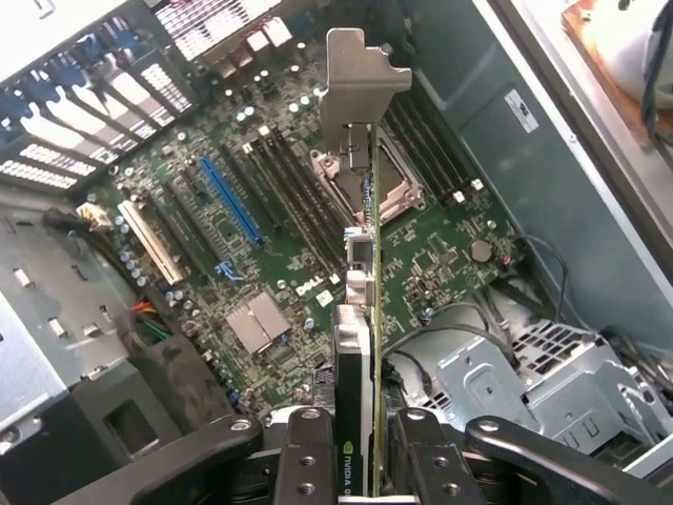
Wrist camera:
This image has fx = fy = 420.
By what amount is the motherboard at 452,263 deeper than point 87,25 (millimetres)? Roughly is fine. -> About 156 millimetres
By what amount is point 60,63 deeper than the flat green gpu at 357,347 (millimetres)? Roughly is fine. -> About 130 millimetres
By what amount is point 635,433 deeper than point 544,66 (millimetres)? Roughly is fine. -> About 56 millimetres
